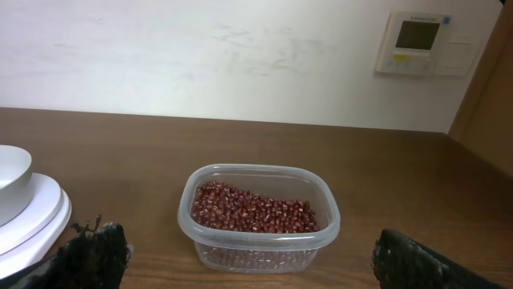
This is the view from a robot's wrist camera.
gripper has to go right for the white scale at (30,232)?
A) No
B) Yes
A
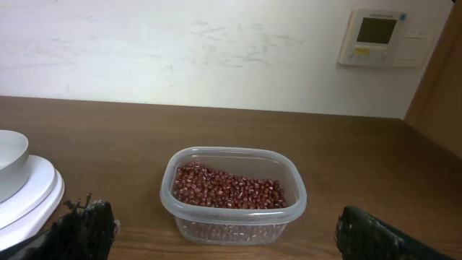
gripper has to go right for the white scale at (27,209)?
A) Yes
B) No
B
